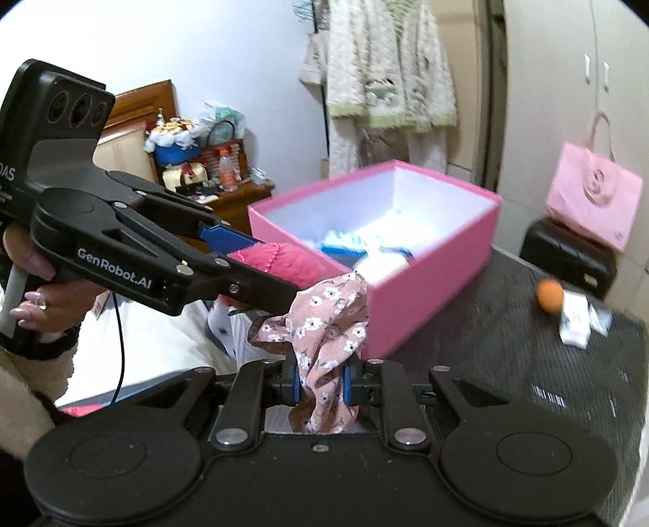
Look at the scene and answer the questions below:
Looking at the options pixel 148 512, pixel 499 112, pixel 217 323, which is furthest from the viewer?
pixel 499 112

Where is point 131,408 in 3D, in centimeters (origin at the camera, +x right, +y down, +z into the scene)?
(-4.6, 3.1, 5.9)

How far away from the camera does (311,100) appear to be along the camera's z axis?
1444 mm

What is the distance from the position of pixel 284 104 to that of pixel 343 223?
1263 millimetres

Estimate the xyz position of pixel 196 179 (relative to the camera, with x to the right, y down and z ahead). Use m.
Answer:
(-0.521, -0.431, 1.146)

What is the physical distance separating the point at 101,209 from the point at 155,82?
140.4 centimetres

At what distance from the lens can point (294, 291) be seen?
0.491 feet

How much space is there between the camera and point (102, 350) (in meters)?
0.60

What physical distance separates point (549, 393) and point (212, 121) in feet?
4.64

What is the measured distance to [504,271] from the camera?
400 mm

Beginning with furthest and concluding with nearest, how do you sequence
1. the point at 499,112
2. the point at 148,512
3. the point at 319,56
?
1. the point at 319,56
2. the point at 499,112
3. the point at 148,512

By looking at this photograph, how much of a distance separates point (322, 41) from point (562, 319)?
1426 mm

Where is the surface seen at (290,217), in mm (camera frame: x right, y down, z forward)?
(-40, -87, 398)

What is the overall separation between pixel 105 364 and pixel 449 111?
55.70 inches

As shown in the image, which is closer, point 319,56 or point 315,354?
point 315,354

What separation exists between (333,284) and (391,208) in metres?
0.45

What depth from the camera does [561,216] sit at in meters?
0.72

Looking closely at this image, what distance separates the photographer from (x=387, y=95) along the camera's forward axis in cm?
91.4

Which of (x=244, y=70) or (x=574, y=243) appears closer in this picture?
(x=574, y=243)

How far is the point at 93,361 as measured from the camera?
570 millimetres

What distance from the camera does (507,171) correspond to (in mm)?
938

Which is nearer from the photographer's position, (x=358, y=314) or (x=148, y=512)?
(x=148, y=512)

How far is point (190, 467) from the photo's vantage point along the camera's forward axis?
44 mm
